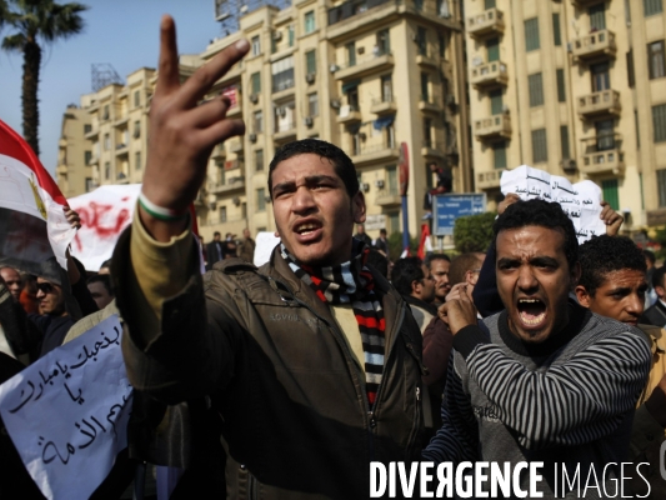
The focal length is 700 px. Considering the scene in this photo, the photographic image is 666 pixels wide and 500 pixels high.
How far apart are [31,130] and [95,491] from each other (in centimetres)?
1720

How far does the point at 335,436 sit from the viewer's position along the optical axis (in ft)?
6.92

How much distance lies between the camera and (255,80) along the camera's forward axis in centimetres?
4894

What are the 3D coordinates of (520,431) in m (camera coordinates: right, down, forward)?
(0.60, 0.58, 2.24)

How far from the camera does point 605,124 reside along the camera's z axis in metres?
33.8

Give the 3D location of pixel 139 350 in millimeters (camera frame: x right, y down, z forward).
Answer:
(-428, 222, 1540)

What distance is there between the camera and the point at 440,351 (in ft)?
13.6

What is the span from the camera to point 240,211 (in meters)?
50.9

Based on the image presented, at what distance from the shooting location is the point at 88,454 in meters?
2.26

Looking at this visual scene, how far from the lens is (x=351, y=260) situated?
2.53 meters

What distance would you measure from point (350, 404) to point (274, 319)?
13.8 inches

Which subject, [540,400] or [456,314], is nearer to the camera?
[540,400]

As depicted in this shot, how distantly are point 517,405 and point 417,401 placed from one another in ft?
1.07

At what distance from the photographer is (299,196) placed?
2.43 meters

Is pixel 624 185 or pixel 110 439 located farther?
pixel 624 185

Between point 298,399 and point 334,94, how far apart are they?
42.3 meters

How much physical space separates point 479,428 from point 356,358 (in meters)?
0.67

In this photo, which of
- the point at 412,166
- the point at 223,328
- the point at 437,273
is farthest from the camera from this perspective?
the point at 412,166

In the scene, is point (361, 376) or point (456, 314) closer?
point (361, 376)

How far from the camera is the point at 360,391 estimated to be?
2.17 m

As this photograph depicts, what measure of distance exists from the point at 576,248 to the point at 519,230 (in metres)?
0.25

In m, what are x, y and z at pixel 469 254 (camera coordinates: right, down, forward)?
(1.06, 0.03, 5.49)

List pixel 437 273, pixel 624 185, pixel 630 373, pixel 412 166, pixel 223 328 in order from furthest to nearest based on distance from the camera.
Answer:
pixel 412 166 > pixel 624 185 > pixel 437 273 > pixel 630 373 > pixel 223 328
